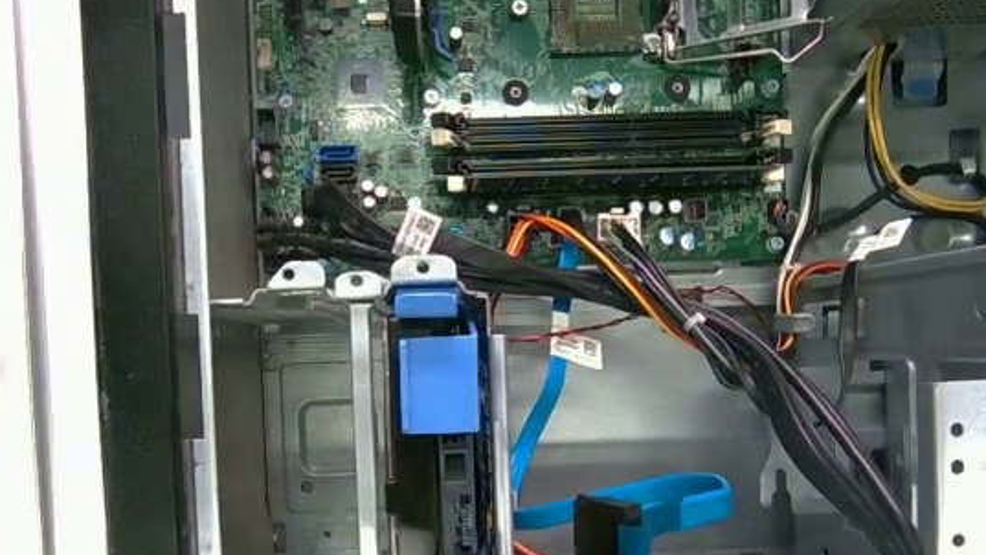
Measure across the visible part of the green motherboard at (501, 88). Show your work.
Real span ≈ 24.4 cm
Edges: (256, 88), (783, 88)
Apparent span = 783 - 256 = 527 px
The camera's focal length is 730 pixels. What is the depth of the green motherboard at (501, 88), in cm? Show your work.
Depth = focal length · real span / apparent span = 730 · 24.4 / 527 = 33.8 cm
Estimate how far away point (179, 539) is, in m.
0.18
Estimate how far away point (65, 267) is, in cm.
35.4
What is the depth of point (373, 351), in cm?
20.5
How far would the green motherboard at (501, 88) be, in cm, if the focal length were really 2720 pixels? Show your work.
Depth = focal length · real span / apparent span = 2720 · 24.4 / 527 = 125.9 cm
